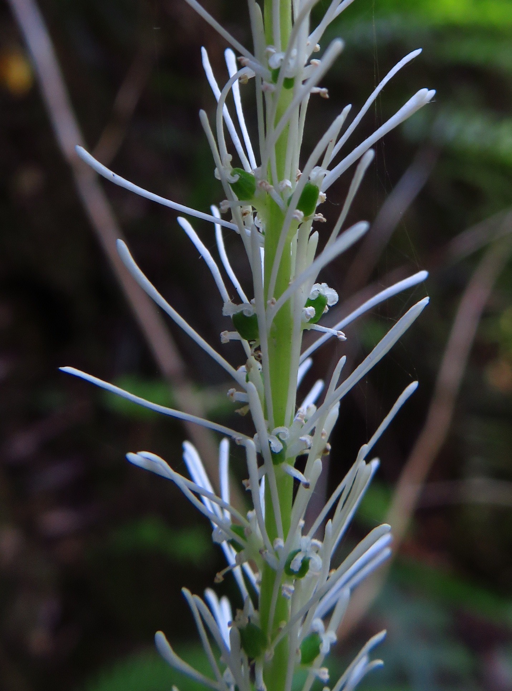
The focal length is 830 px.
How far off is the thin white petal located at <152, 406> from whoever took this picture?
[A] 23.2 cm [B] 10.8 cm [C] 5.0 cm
[C] 5.0 cm
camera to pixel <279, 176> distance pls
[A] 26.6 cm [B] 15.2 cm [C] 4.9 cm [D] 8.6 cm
[C] 4.9 cm
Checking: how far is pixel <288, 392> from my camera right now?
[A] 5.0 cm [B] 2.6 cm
[A] 5.0 cm
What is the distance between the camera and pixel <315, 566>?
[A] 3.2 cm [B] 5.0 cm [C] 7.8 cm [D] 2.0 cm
[B] 5.0 cm
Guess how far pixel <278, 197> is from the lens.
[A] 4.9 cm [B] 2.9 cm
[A] 4.9 cm
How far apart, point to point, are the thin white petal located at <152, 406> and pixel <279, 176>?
1.6 cm
